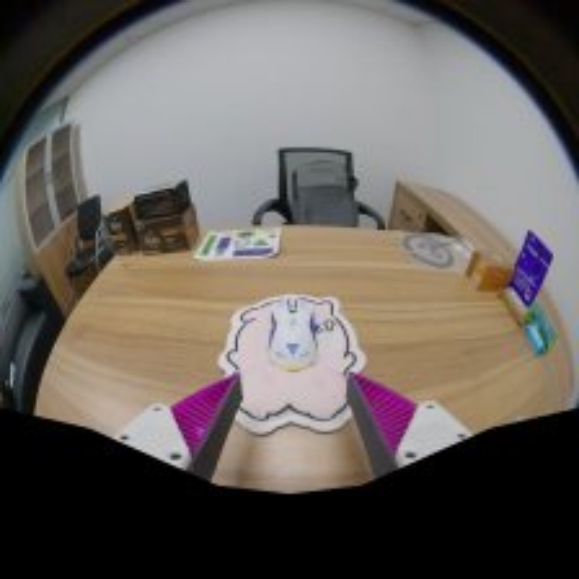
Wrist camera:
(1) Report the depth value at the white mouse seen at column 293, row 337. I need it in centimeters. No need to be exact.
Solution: approximately 28 cm
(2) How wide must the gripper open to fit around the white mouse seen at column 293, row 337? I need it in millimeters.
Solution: approximately 54 mm
